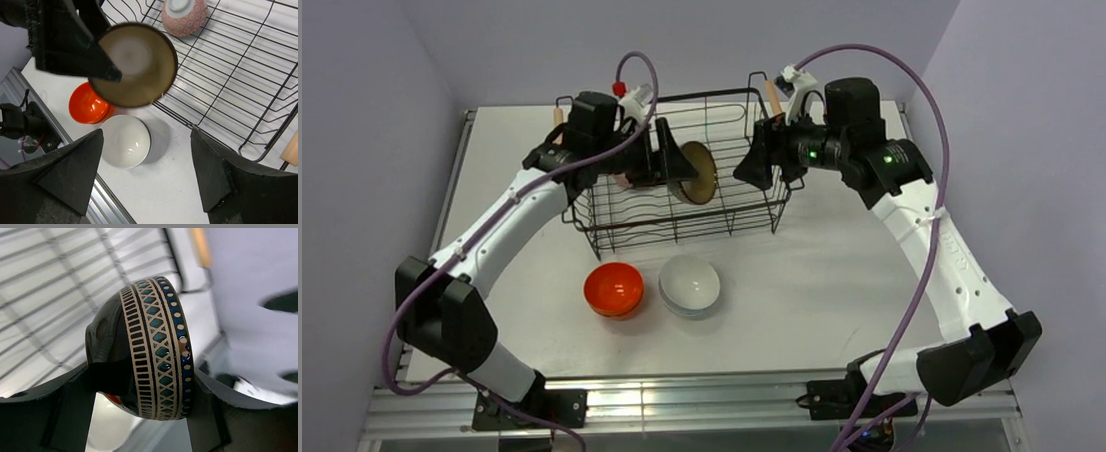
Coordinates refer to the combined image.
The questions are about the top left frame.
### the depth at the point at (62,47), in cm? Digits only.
18.7

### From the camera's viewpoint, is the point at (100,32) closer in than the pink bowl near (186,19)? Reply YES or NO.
YES.

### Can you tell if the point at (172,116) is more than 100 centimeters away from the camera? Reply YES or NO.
NO.

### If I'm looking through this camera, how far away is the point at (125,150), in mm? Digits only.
452

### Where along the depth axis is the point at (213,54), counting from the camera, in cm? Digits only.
44.1

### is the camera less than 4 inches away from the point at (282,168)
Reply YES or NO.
NO.

